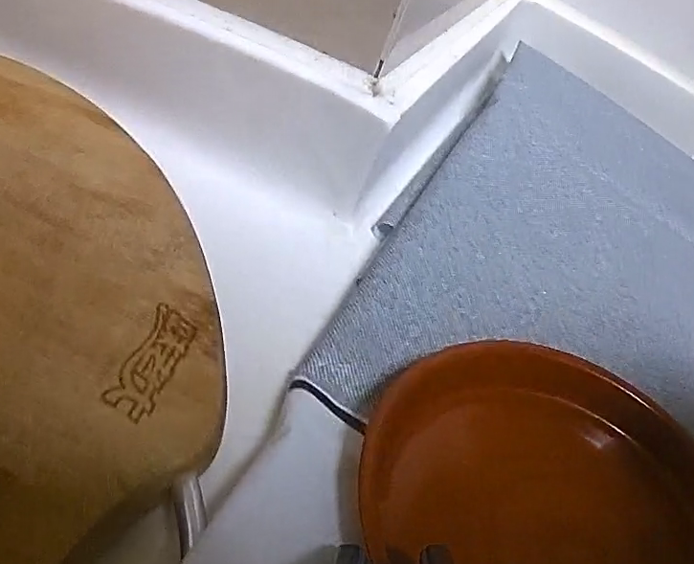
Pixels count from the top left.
How much deeper does the surface at (411, 325) sit in the image than the surface at (650, 507) (meters)?

Roughly 0.050 metres.

How much deeper does the surface at (536, 180) sit in the image than the surface at (335, 283) (meters)?

Roughly 0.072 metres.

How much deeper does the surface at (461, 124) sit in the image than the surface at (109, 47) (meters)?

Roughly 0.060 metres.

distance from camera to the surface at (299, 457) (meters)?

Roughly 0.193 metres.

